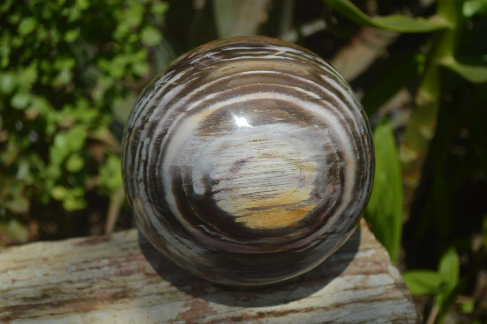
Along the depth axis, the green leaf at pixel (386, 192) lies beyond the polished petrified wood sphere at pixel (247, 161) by 11.4cm.
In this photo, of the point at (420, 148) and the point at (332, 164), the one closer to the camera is the point at (332, 164).
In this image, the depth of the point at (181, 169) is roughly 24.4cm.
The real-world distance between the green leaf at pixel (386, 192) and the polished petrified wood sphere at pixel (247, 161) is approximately 14.1cm.
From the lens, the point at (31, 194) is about 37.4cm away.
